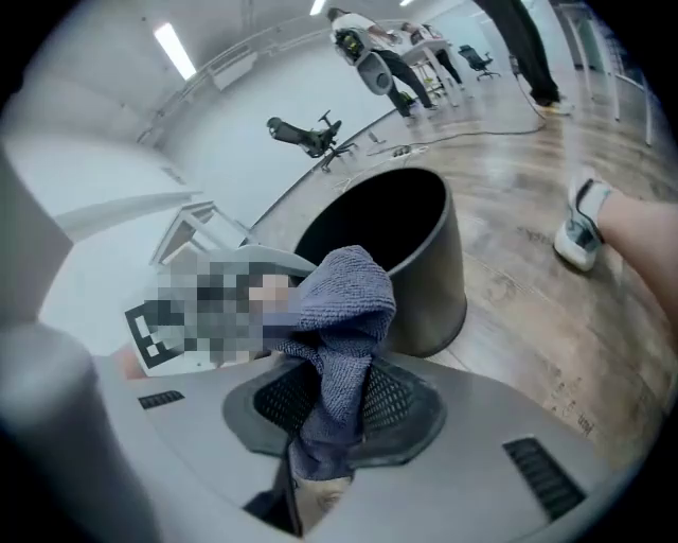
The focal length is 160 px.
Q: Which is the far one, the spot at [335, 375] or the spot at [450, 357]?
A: the spot at [450, 357]
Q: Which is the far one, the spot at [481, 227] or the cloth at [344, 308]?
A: the spot at [481, 227]
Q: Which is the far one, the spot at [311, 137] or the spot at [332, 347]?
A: the spot at [311, 137]
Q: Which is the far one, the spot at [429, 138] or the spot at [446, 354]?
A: the spot at [429, 138]
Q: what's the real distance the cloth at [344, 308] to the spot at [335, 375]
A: 4cm
